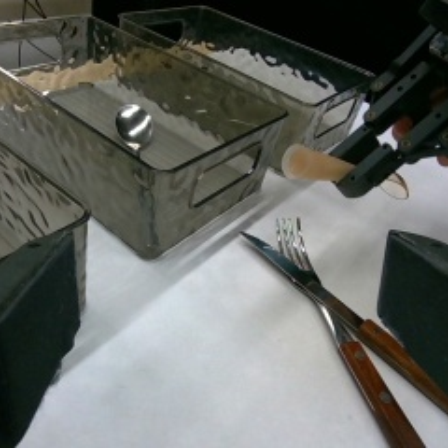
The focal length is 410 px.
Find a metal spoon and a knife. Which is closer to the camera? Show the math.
Metal spoon: at (133, 118), depth: about 38.1 cm
Knife: at (372, 335), depth: about 25.6 cm
Comparison: 25.6 < 38.1
Closer: knife
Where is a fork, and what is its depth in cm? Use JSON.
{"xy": [372, 394], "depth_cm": 22.6}
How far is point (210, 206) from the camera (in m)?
0.307
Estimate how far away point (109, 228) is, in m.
0.298
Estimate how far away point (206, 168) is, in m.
0.269
